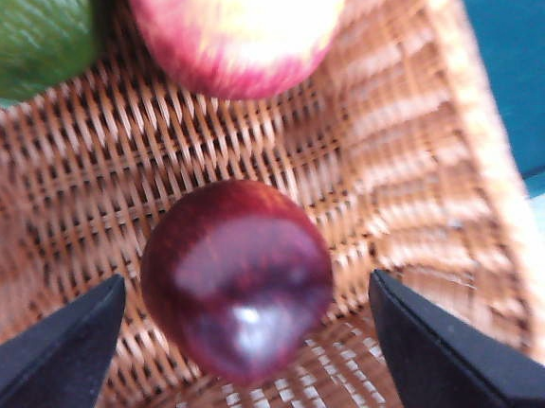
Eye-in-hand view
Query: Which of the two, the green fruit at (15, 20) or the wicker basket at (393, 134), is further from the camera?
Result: The wicker basket.
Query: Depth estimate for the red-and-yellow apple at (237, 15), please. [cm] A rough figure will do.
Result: 12 centimetres.
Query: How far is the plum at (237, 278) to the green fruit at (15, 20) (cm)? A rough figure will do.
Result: 10 centimetres.
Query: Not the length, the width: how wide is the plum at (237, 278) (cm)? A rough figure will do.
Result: 6 centimetres.
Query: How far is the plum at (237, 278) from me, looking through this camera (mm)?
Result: 120 millimetres.
